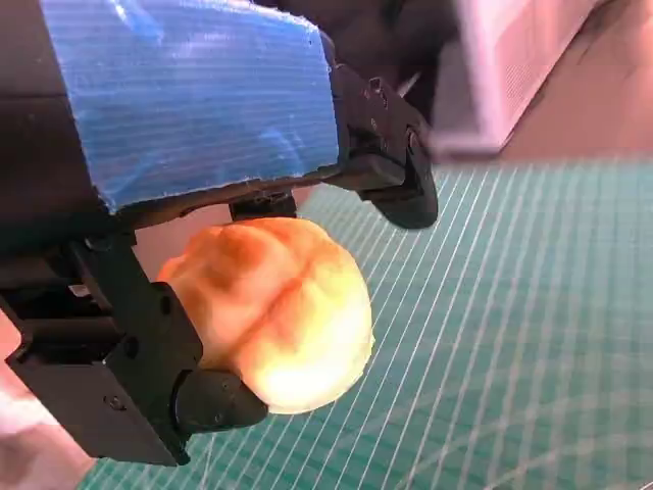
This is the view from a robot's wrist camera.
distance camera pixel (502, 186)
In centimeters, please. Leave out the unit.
29

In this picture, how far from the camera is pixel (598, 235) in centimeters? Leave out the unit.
23

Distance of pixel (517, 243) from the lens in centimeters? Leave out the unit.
24

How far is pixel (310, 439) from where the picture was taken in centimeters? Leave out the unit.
20

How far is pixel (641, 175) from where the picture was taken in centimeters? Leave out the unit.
25

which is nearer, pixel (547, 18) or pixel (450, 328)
pixel (450, 328)

